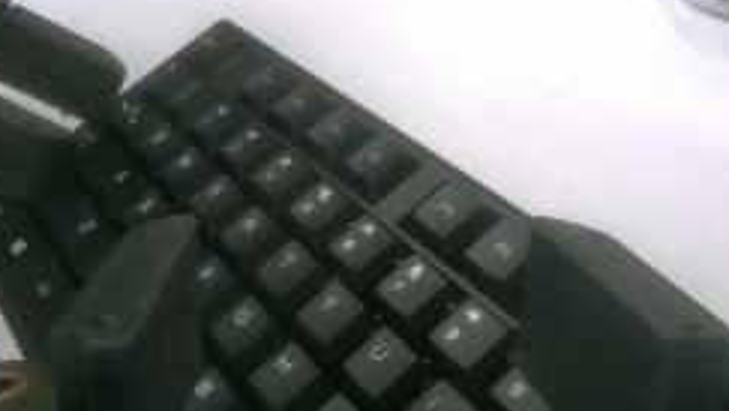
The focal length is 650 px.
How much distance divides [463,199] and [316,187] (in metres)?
0.042

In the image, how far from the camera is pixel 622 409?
78mm

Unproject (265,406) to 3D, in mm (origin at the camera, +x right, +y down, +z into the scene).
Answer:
(-24, 47, 151)

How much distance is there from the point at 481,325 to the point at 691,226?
0.070 meters

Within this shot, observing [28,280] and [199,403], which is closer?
[199,403]

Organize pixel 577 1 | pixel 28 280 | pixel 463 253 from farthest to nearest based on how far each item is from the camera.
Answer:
pixel 577 1
pixel 28 280
pixel 463 253

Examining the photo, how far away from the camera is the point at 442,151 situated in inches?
8.43

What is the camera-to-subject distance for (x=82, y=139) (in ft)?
0.742

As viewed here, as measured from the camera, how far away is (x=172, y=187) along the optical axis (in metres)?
0.201

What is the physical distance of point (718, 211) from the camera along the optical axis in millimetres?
183

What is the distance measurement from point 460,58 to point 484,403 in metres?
0.136

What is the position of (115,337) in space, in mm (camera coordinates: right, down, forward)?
(-26, 14, 64)

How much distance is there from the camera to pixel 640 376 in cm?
7.4

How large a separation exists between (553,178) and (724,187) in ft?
0.144

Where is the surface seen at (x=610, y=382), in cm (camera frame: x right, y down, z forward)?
(2.9, 2.1, 8.0)

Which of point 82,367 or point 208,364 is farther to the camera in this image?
point 208,364

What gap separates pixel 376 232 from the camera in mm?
173

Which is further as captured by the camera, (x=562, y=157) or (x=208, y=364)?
(x=562, y=157)

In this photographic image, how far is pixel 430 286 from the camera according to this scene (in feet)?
0.525

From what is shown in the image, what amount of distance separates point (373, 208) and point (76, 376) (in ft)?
0.406

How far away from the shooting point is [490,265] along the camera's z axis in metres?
0.160

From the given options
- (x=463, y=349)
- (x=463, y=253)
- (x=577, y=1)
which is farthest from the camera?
(x=577, y=1)
